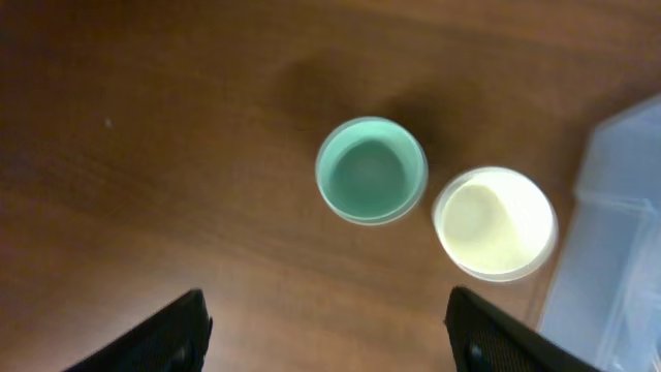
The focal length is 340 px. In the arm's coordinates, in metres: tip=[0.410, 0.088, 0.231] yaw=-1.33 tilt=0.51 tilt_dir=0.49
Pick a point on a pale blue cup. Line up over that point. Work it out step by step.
Pale blue cup: at (370, 169)
Going straight down, the gripper lands at: (364, 230)
Offset right in the picture ~ 0.005 m
Offset up in the picture ~ 0.059 m
Picture right, in the arm's axes = (cos(yaw), sin(yaw)) = (cos(-1.33), sin(-1.33)) = (0.238, -0.971)
Picture up, in the arm's axes = (-sin(yaw), cos(yaw)) = (0.971, 0.238)
Move = offset right * picture right + offset up * picture up = 0.005 * (0.238, -0.971) + 0.059 * (0.971, 0.238) = (0.058, 0.009) m
Goal = tip + move = (0.410, 0.088) + (0.058, 0.009) = (0.468, 0.097) m
Distance to move = sqrt(0.058**2 + 0.009**2) = 0.059 m
Lined up to begin with (within 0.02 m)? 0.059 >= 0.02, so no
